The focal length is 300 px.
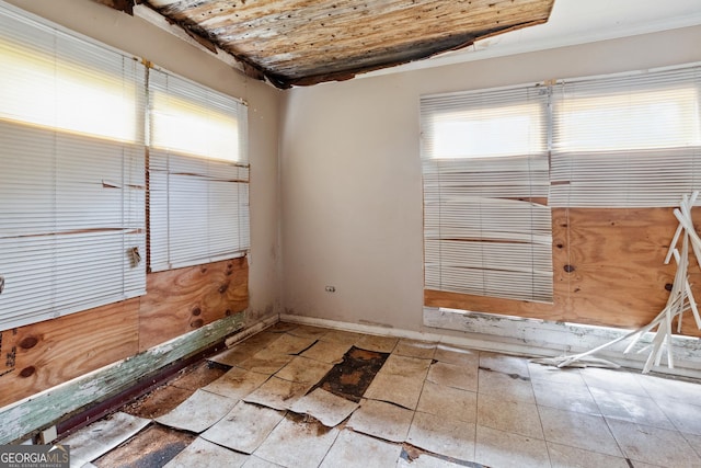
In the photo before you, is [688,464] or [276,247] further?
[276,247]

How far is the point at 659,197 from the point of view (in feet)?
7.91

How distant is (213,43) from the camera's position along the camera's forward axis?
2.73 meters

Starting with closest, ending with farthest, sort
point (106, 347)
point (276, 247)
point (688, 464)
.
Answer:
point (688, 464), point (106, 347), point (276, 247)

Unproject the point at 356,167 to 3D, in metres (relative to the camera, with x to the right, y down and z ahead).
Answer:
(0.07, -0.73, 3.33)

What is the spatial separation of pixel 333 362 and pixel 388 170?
196 cm

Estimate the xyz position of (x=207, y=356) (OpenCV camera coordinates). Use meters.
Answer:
(-1.31, 1.12, 2.78)

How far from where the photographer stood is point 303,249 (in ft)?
11.9

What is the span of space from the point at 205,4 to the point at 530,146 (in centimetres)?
284

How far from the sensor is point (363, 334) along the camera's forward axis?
3.30 m

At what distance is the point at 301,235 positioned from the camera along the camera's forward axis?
11.9ft

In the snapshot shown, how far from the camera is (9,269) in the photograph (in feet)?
5.31

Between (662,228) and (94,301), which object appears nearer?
(94,301)

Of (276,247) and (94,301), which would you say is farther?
(276,247)

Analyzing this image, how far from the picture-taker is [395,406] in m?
2.09

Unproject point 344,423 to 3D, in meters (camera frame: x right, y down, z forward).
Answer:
(-0.04, 1.20, 1.92)

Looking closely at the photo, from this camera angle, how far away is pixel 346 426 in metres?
1.89

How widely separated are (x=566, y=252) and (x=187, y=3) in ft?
11.8

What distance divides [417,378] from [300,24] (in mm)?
2995

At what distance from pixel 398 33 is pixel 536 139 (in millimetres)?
1518

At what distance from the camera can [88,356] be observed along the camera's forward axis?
195cm

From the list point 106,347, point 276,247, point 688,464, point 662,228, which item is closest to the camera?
point 688,464

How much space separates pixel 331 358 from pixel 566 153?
2.74 metres
